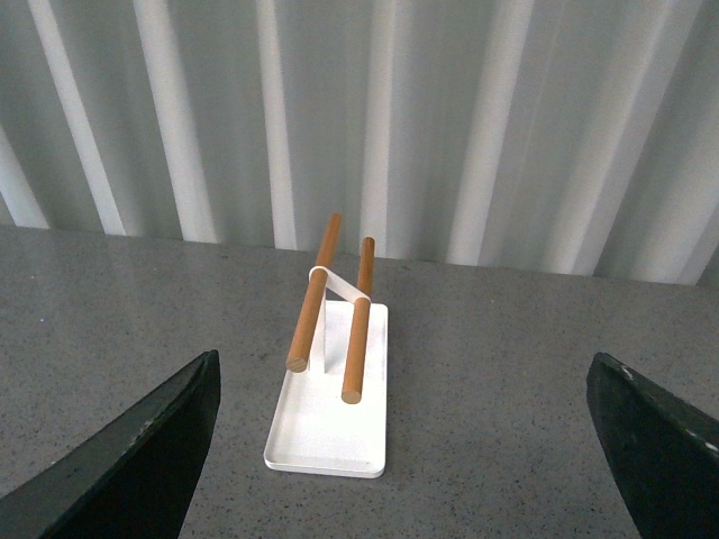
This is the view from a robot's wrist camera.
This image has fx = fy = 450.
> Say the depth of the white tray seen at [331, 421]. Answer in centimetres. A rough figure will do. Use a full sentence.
The white tray seen at [331, 421] has a depth from the camera of 43 cm.
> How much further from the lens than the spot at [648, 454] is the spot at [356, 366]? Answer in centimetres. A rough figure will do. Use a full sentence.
The distance from the camera to the spot at [356, 366] exceeds that to the spot at [648, 454] by 27 cm.
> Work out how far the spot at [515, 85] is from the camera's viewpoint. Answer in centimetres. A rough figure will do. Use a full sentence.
The distance between the camera and the spot at [515, 85] comes out to 55 cm.
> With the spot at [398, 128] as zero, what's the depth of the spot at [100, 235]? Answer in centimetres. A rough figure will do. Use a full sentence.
Subtracting the depth of the spot at [398, 128] from that of the spot at [100, 235] gives 15 cm.
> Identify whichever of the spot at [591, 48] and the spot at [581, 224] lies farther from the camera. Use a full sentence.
Between the spot at [591, 48] and the spot at [581, 224], the object deeper in the scene is the spot at [581, 224].
